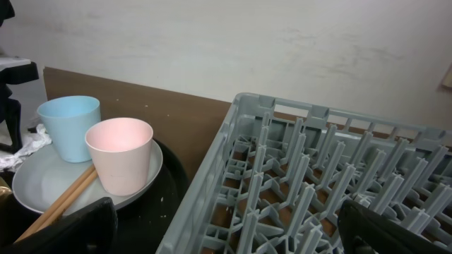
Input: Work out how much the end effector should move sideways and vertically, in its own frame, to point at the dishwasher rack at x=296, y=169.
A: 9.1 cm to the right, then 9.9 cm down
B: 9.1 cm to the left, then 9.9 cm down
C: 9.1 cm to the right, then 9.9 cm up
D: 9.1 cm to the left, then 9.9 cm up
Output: A
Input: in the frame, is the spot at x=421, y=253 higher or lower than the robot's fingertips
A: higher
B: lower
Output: B
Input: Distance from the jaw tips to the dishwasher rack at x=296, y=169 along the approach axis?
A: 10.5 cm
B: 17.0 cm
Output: B
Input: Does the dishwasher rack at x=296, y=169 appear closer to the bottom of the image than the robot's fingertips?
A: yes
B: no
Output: B
